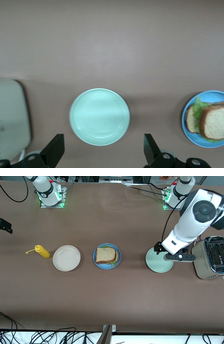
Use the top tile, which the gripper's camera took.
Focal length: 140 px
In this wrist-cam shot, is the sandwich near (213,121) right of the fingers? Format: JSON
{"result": true}
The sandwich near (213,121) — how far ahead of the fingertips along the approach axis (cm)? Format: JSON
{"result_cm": 24.1}
